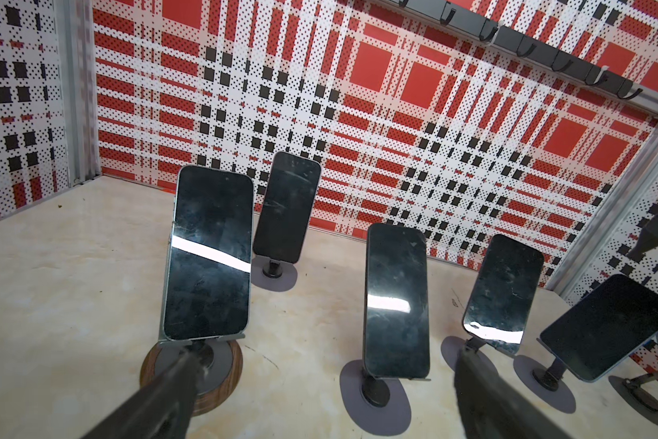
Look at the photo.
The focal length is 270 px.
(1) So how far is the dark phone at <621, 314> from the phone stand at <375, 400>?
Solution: 357 millimetres.
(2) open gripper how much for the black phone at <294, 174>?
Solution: 69 millimetres.
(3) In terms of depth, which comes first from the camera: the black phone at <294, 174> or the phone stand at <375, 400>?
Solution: The phone stand.
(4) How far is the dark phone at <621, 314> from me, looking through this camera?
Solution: 366 millimetres.
